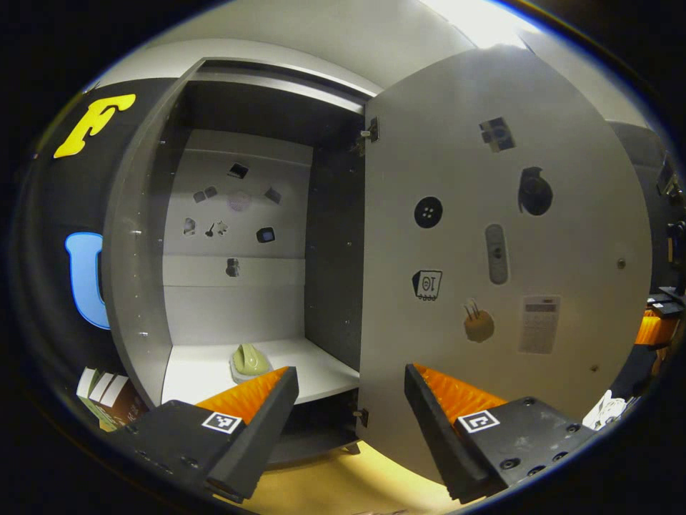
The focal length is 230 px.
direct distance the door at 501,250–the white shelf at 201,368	51.5 centimeters
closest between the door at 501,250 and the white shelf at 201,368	The door
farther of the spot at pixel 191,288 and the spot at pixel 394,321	The spot at pixel 191,288
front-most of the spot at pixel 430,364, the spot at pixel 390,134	The spot at pixel 430,364
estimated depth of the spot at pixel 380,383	30.3 centimeters
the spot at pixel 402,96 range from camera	28.5 centimeters
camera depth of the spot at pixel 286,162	57.3 centimeters
